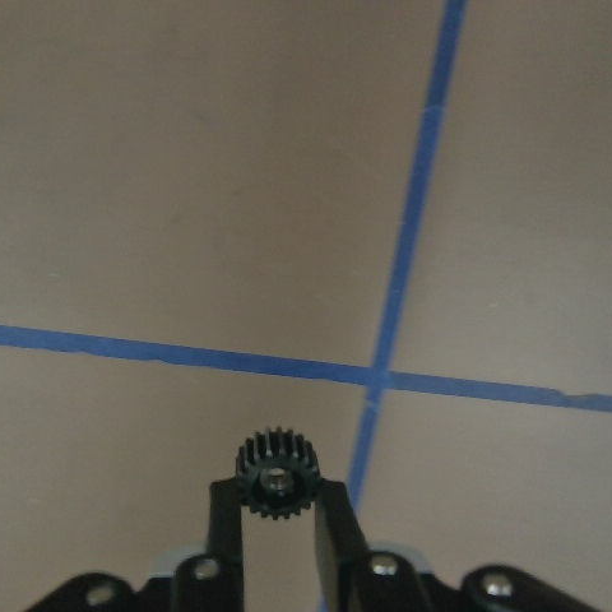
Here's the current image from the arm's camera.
Tell me if the small black bearing gear at pixel (277, 464) would slide into a 0.011 m opening without touching the sides. nope
So how far away from us is the small black bearing gear at pixel (277, 464) in this picture? Tell me briefly. It's roughly 0.156 m from the lens.
